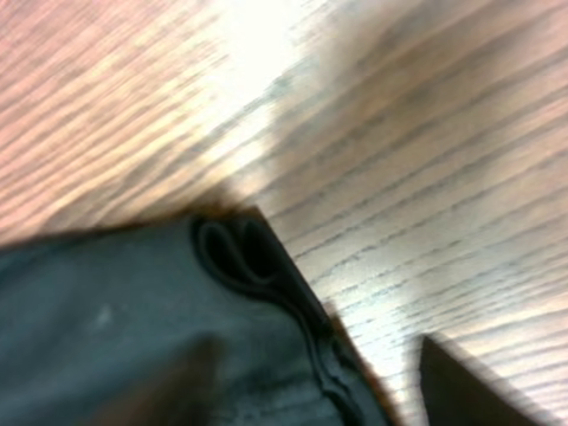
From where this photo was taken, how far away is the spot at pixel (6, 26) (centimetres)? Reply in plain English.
The picture puts the spot at pixel (6, 26) at a depth of 13.7 centimeters.

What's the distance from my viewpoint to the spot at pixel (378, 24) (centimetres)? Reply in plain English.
The camera is separated from the spot at pixel (378, 24) by 11.2 centimeters.

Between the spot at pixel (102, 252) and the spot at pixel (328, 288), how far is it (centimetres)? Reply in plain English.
Going straight from the spot at pixel (328, 288) to the spot at pixel (102, 252) covers 9.3 centimeters.

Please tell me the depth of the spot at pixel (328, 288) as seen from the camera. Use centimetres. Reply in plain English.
The camera is separated from the spot at pixel (328, 288) by 15.5 centimeters.

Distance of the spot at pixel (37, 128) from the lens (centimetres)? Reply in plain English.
The distance between the lens and the spot at pixel (37, 128) is 15.0 centimeters.

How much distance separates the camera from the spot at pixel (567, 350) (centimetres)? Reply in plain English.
The spot at pixel (567, 350) sits 14.5 centimeters from the camera.

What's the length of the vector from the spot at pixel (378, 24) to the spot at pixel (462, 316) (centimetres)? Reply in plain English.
The actual distance between the spot at pixel (378, 24) and the spot at pixel (462, 316) is close to 11.3 centimeters.

